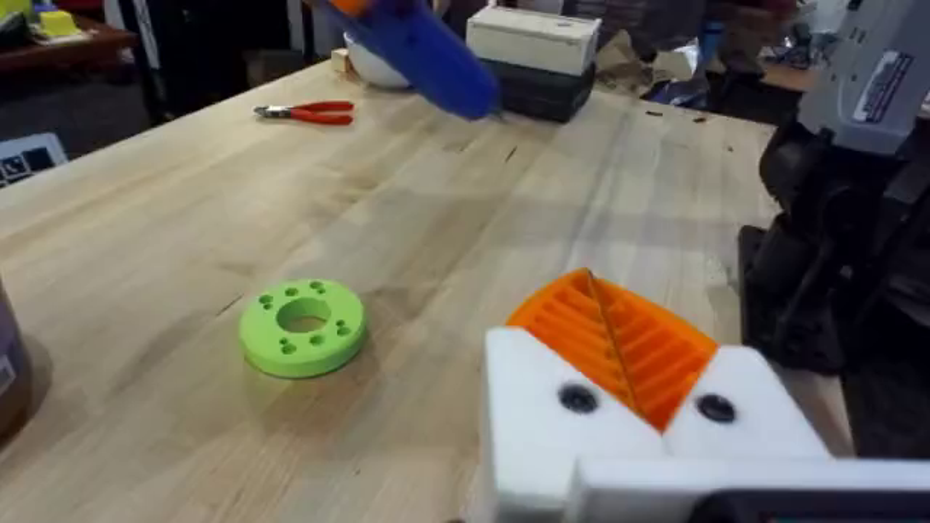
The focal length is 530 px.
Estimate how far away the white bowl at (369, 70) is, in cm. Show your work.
Real span ~ 9.5 cm
Opposite edges: (347, 50), (399, 88)
Span in pixels = sqrt((399 - 347)**2 + (88 - 50)**2) = 64 px
Distance = focal length * real span / span in pixels = 530 * 9.5 / 64 = 78.7 cm
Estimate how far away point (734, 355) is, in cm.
12.6
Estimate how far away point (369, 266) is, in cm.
47.0
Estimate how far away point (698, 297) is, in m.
0.469
